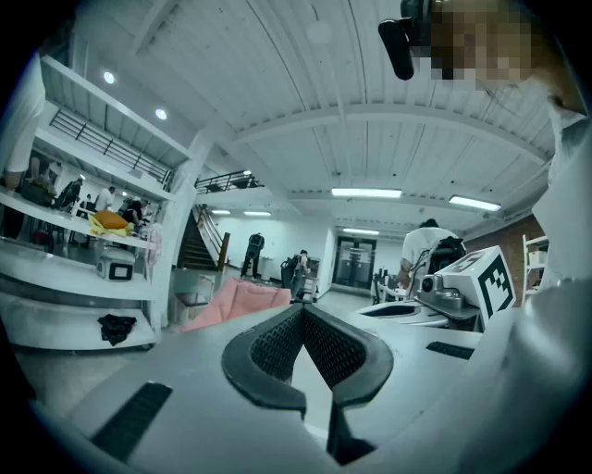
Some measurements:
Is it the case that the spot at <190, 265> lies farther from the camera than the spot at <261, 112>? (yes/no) yes
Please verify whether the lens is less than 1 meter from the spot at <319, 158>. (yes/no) no
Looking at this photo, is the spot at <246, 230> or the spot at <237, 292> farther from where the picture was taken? spot at <246, 230>
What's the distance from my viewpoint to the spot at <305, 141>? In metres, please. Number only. 1.94
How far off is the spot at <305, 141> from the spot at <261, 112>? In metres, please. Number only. 0.78
